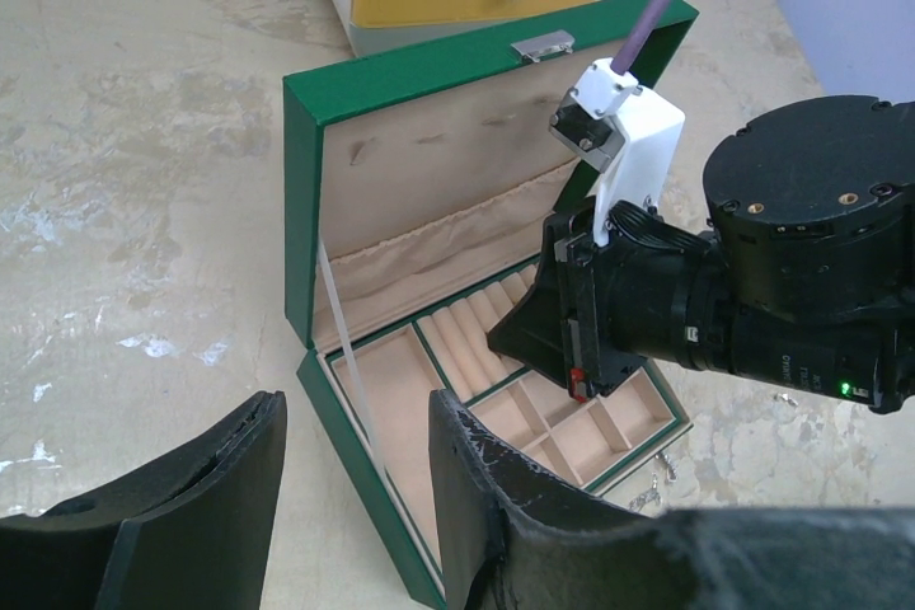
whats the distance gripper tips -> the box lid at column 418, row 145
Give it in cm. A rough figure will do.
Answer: Approximately 16cm
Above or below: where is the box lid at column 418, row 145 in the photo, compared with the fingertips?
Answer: Above
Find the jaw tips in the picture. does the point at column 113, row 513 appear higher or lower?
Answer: Lower
